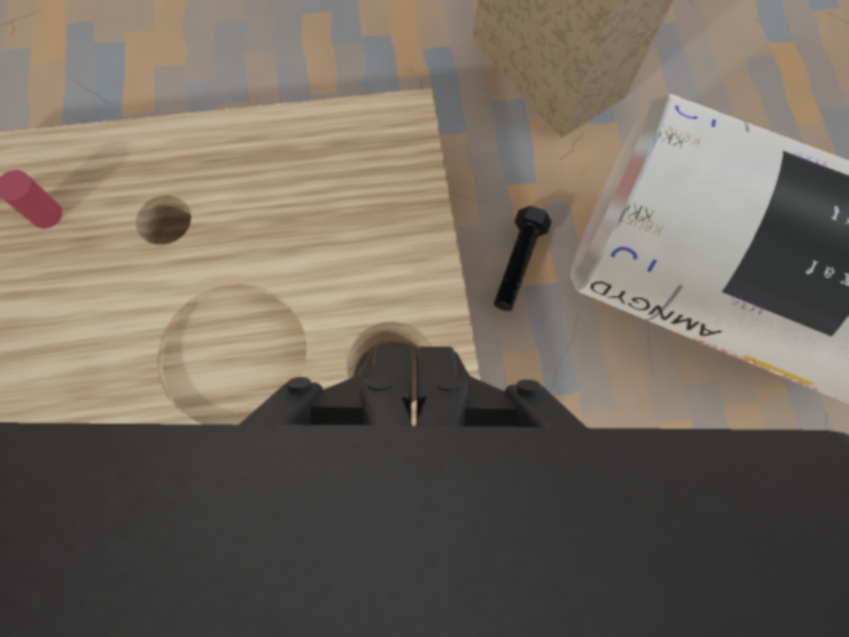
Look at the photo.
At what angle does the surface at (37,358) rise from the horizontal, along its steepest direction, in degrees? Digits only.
0
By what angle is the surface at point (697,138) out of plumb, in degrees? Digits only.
82
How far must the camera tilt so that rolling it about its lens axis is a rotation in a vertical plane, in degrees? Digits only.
72
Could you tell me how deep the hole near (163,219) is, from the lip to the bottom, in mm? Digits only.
21
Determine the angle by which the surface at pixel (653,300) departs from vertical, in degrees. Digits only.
10
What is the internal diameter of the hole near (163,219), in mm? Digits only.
20
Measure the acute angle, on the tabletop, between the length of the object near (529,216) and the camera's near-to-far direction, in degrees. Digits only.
17
